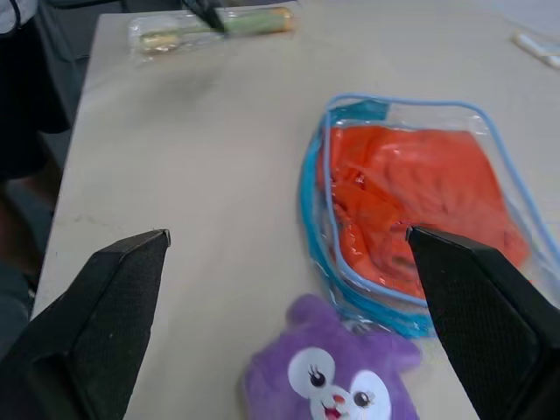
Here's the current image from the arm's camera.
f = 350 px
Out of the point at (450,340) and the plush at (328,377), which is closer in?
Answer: point at (450,340)
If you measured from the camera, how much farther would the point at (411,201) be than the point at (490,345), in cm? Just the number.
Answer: 20.5
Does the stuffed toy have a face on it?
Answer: Yes, it does.
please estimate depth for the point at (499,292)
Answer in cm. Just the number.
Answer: 6.4
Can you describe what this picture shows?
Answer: A gripper's two dark fingers are over a pale table holding a purple plush toy, a clear pouch with blue edges and something orange-red inside, and a long item in clear wrapping.
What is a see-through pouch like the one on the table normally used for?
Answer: Storing or carrying things
